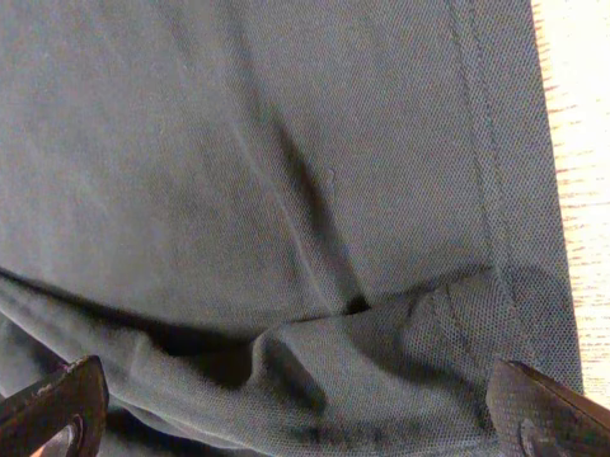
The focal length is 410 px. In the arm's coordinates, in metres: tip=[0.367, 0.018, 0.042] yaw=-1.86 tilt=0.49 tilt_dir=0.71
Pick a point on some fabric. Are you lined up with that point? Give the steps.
Fabric: at (230, 185)
Where the gripper would land: (365, 310)
Offset right in the picture ≈ -0.054 m
Offset up in the picture ≈ 0.039 m
Picture right, in the arm's axes = (cos(yaw), sin(yaw)) = (cos(-1.86), sin(-1.86)) = (-0.285, -0.958)
Picture up, in the arm's axes = (-sin(yaw), cos(yaw)) = (0.958, -0.285)
Move = offset right × picture right + offset up × picture up = -0.054 × (-0.285, -0.958) + 0.039 × (0.958, -0.285) = (0.053, 0.041) m
Goal = tip + move = (0.367, 0.018) + (0.053, 0.041) = (0.420, 0.059) m
Distance to move = √(0.053² + 0.041²) = 0.067 m
Lined up (within 0.02 m)? 0.067 ≥ 0.02, so no
